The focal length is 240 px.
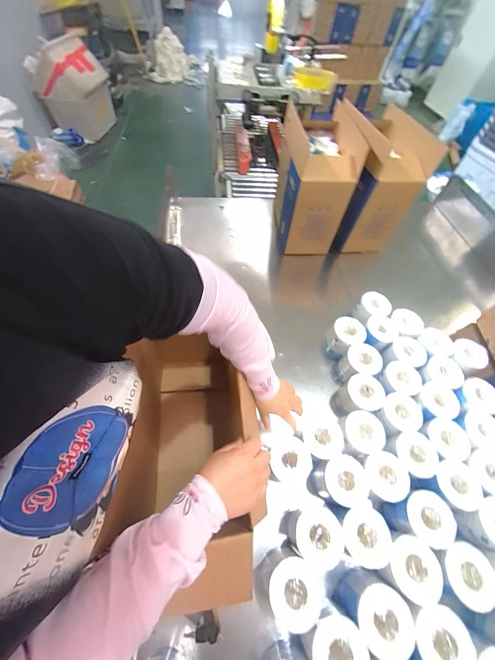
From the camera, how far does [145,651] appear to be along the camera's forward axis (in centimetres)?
50.9

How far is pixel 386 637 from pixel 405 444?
1.156ft

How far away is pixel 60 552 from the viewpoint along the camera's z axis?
0.637 ft

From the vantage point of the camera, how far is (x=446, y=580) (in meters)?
0.49

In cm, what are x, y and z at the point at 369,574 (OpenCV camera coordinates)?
(26.7, 53.2, 53.2)

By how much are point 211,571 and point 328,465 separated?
0.35m

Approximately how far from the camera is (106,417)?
22.2cm

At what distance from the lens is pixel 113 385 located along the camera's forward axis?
23.0cm

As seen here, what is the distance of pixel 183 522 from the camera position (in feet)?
0.94

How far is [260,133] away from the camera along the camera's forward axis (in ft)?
7.22

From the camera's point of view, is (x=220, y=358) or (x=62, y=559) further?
(x=220, y=358)

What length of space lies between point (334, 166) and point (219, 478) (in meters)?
1.07

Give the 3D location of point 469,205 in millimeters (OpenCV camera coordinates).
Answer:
(1266, -712, 1393)

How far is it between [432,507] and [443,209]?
1681 millimetres

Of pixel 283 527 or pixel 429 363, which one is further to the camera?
pixel 429 363

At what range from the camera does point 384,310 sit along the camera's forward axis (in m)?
0.86

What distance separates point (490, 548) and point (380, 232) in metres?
1.05

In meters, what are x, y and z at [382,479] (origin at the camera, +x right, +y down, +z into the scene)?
(0.316, 0.350, 0.572)

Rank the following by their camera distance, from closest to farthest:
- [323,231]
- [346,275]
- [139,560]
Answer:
[139,560]
[323,231]
[346,275]

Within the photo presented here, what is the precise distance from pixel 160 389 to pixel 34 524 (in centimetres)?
56.7

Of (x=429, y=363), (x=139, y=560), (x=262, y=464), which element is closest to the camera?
(x=139, y=560)

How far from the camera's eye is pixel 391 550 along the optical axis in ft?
1.66

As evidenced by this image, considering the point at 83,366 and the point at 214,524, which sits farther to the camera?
the point at 214,524
